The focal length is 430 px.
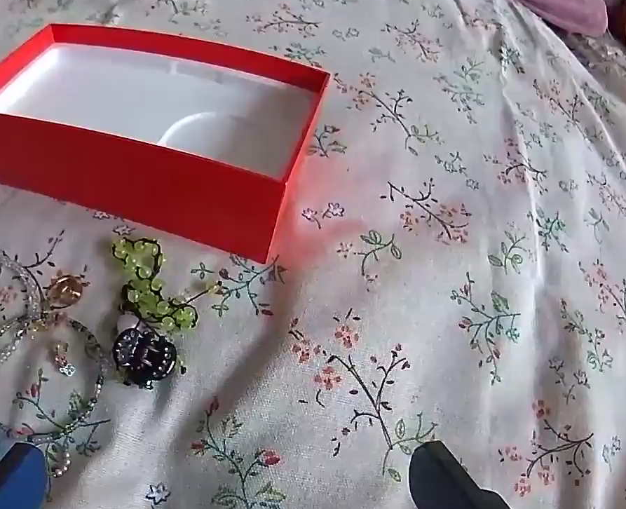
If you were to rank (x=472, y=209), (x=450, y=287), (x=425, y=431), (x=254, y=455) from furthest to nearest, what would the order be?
1. (x=472, y=209)
2. (x=450, y=287)
3. (x=425, y=431)
4. (x=254, y=455)

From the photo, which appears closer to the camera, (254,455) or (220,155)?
(254,455)

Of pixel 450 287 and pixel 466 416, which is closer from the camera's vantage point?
pixel 466 416

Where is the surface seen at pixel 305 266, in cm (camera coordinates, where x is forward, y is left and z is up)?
(20.9, 0.3, -0.6)

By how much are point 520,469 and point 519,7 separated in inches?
20.84

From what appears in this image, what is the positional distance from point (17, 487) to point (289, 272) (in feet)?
0.506

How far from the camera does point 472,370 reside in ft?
0.652

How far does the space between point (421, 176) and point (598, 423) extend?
0.181 metres

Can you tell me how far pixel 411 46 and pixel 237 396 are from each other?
329 mm

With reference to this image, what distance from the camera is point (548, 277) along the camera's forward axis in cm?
24.7

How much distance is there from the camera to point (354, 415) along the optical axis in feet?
0.571

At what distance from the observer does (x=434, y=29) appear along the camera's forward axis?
36.4 centimetres

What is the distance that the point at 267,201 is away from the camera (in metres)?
0.176

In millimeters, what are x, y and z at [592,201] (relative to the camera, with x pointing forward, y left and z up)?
(301, -233, 53)

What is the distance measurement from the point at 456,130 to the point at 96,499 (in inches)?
12.49

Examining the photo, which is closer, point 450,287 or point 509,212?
point 450,287

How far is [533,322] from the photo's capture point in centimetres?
22.5

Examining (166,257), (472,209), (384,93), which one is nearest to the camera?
(166,257)

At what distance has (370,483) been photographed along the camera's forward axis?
158 mm

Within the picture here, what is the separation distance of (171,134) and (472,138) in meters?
0.215

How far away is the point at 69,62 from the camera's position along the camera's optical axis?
219 millimetres

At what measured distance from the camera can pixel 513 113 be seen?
0.330 meters

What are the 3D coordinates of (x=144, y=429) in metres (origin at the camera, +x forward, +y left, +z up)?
(0.155, 0.067, -0.070)
